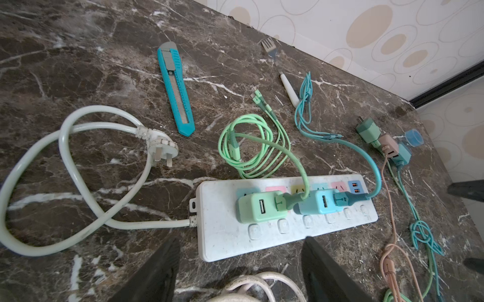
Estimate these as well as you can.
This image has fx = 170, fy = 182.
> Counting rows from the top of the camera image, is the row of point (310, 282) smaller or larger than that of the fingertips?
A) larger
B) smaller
A) larger
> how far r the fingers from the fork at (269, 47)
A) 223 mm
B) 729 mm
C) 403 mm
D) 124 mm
C) 403 mm
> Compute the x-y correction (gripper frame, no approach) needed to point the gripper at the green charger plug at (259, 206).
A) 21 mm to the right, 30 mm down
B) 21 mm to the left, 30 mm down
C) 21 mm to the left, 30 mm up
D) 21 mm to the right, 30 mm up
A) 21 mm to the right, 30 mm down
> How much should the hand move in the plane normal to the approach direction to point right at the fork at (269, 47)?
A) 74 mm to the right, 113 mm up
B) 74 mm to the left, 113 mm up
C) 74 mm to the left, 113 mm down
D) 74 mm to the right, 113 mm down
A) 74 mm to the right, 113 mm up
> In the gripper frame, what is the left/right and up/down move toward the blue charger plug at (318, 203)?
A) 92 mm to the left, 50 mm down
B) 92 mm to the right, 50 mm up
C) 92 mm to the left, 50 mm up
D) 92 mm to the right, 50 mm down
D) 92 mm to the right, 50 mm down
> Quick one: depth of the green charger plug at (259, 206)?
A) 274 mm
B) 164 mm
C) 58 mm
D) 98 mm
B) 164 mm
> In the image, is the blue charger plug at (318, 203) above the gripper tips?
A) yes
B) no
A) yes
